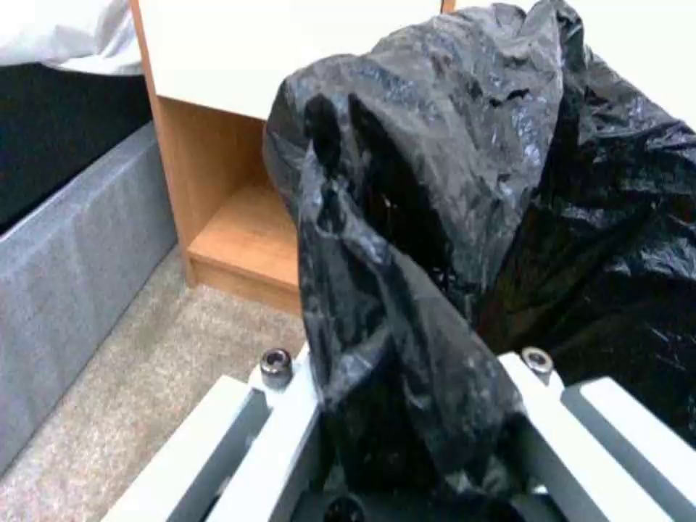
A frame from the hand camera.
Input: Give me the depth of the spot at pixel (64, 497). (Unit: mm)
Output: 429
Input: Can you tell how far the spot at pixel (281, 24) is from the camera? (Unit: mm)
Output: 390
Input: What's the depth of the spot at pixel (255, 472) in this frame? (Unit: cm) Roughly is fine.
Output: 7
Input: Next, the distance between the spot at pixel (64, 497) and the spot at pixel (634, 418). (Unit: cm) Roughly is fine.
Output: 57
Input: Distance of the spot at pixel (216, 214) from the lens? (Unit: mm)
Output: 674
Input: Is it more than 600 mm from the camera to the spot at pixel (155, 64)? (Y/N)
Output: N
